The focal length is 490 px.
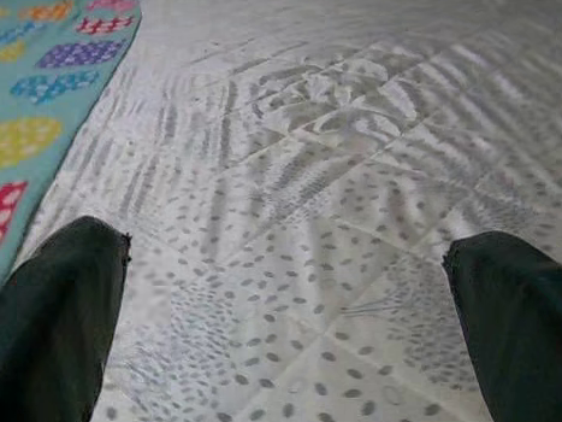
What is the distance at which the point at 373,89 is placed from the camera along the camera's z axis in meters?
0.595

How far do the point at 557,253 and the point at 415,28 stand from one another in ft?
1.835

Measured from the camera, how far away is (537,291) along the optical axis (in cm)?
7.5

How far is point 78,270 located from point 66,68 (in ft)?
2.538

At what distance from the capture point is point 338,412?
0.248 m

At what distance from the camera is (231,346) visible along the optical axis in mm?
285

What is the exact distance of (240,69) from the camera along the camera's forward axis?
692mm

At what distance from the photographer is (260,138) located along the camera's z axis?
1.668ft

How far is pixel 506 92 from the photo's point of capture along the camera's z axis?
1.864 feet

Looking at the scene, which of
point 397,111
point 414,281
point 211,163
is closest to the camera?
point 414,281

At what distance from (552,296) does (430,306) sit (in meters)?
0.241

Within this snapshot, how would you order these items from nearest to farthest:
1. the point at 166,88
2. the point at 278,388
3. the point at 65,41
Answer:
the point at 278,388 → the point at 166,88 → the point at 65,41

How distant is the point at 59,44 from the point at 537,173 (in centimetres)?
79.1

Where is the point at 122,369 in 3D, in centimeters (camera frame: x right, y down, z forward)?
(-9.1, 9.1, 27.4)

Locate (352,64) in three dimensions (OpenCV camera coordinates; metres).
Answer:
(0.095, -0.196, 0.672)

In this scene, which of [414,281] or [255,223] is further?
[255,223]

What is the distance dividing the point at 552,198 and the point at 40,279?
40.6 centimetres

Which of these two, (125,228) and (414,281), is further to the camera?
(125,228)

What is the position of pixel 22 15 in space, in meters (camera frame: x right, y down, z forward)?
(-0.570, -0.431, 1.050)

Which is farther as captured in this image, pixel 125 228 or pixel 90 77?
pixel 90 77

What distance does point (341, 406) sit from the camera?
250mm

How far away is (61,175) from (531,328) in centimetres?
47.3

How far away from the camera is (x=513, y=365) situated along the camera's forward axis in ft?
0.267
